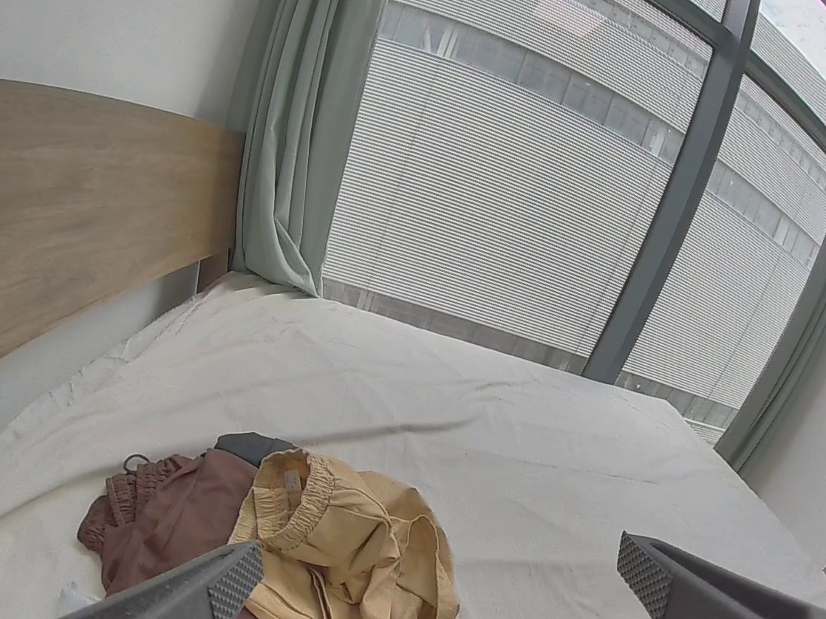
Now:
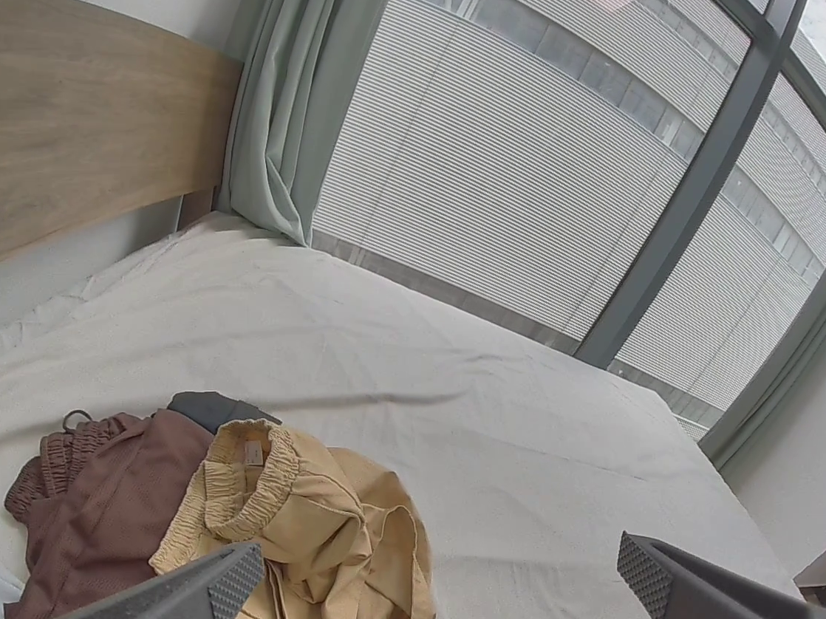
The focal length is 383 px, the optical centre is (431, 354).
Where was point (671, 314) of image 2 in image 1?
[671, 322]
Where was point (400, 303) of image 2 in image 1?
[409, 342]
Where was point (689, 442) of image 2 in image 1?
[702, 444]
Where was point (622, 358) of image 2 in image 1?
[630, 370]
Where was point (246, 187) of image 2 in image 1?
[258, 247]
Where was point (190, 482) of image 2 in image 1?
[242, 506]
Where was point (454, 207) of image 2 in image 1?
[451, 247]
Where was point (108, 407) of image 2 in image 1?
[161, 450]
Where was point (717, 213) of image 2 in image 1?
[708, 214]
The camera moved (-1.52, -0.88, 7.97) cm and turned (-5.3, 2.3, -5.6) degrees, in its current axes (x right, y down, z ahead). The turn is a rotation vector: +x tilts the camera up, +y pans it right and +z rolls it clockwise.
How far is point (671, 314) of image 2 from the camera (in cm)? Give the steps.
In image 1: (671, 322)
Lens distortion: too large to triangulate
Depth by eye ≈ 149.9 cm
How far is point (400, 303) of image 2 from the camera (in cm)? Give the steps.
In image 1: (409, 342)
Lens distortion: small
Corrected for the turn = (409, 342) rotated by (5.3, -2.3, 5.6) degrees = (396, 303)
Disparity in x = 396 − 400 = -4 px, too small to triangulate
Depth by eye ≈ 115.1 cm
